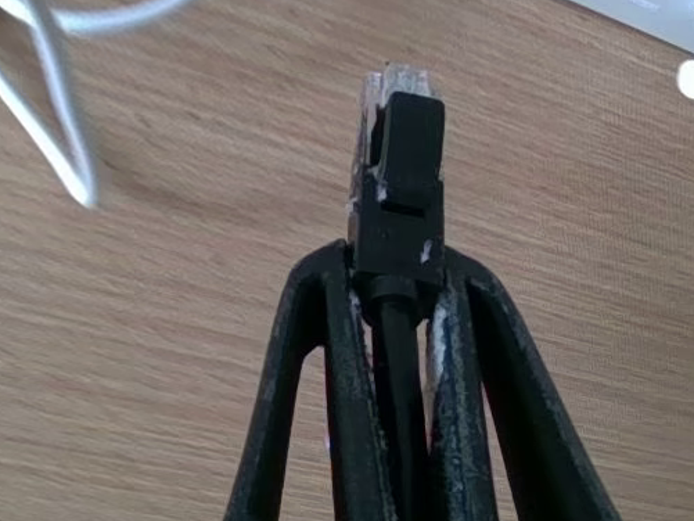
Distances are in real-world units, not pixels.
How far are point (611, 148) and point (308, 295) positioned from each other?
0.125m

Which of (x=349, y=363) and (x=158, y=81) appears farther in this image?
(x=158, y=81)

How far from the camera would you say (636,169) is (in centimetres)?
21.4

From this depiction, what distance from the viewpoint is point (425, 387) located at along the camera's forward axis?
0.102 m

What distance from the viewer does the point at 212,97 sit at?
17.3cm

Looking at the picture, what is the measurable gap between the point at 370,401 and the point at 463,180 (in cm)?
10.5

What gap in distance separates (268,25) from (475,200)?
2.21 inches

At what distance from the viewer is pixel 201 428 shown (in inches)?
6.27

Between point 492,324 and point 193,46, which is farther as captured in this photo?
point 193,46

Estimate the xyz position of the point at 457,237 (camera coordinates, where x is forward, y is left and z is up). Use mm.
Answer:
(190, -23, 5)

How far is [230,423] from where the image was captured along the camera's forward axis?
0.534ft

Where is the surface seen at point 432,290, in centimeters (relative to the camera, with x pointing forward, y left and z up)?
(10.8, -1.0, -0.4)

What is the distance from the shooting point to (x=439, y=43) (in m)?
0.198

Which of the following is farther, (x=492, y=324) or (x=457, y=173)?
(x=457, y=173)

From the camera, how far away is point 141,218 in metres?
0.163

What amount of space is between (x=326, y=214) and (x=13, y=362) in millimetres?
65

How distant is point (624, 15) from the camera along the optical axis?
21.6 centimetres
